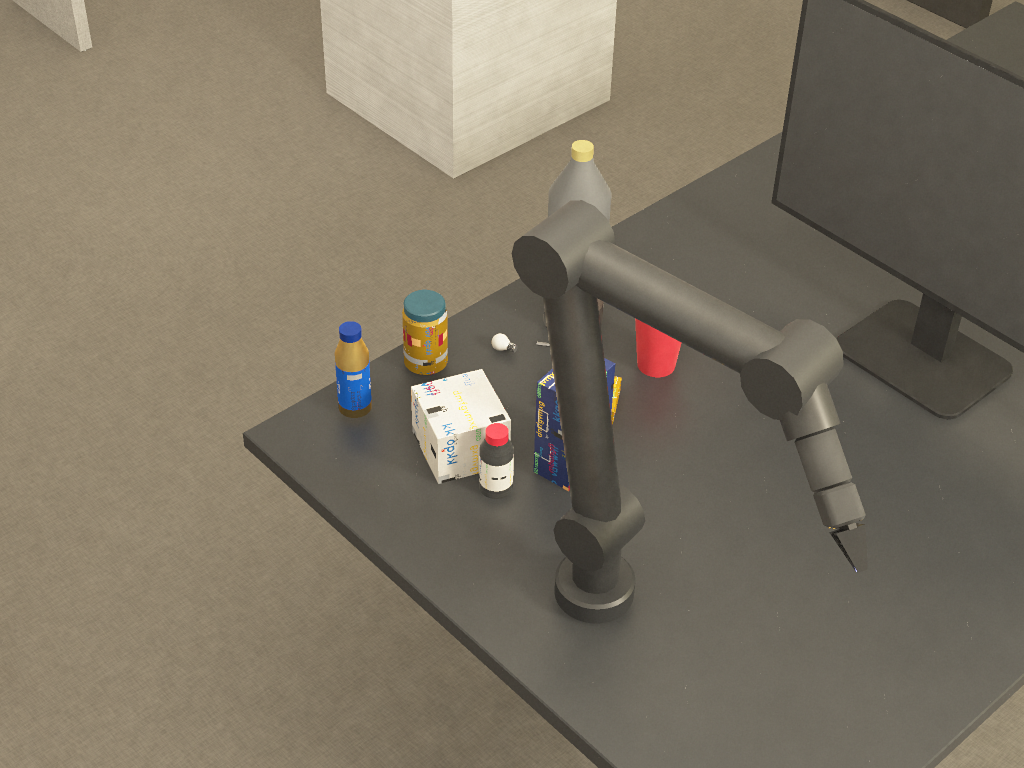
How far apart are the bottle at (352, 372) and the monitor at (912, 192) in real space, point to point?
1: 0.81 m
2: 0.44 m
-> 1
So how far away from us is the bottle at (352, 372) in this picture?
1: 2.19 m
2: 1.32 m
-> 1
How far is the bulb at (503, 343) located from the spot at pixel (101, 230)?
1: 7.20 m
2: 0.78 m
3: 3.44 m
4: 1.64 m
-> 4
